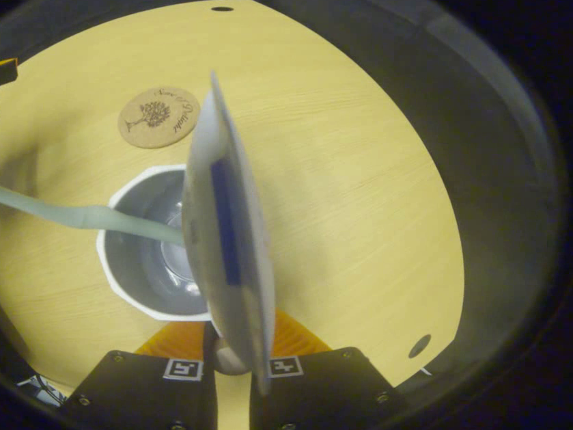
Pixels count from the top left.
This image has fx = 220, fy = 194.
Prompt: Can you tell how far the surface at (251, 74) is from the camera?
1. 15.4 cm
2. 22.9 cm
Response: 2

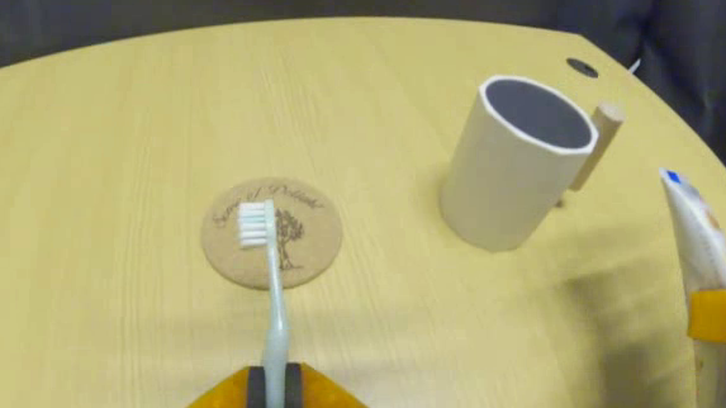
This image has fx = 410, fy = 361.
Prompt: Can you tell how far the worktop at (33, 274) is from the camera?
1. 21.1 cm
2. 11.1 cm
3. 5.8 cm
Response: 1

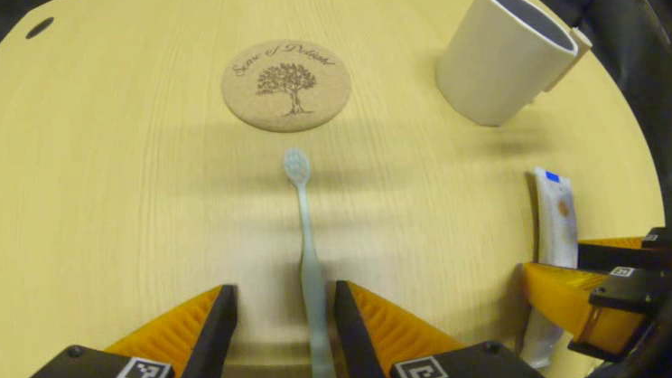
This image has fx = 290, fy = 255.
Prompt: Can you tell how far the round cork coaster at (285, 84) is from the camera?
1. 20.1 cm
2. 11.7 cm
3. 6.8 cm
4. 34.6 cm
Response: 1

